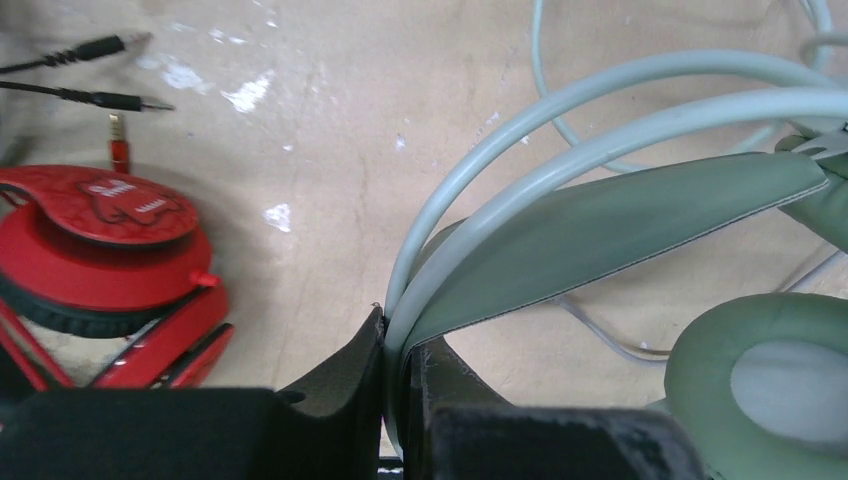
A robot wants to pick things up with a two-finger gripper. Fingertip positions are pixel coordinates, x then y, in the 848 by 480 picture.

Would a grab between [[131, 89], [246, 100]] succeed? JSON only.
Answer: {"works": false, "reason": "finger_hits_object"}

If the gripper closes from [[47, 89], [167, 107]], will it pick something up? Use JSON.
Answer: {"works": true}

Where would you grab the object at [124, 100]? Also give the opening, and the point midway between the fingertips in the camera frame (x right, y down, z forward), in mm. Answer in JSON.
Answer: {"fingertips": [[105, 70], [112, 127]], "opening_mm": 29, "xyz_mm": [-173, -78, 228]}

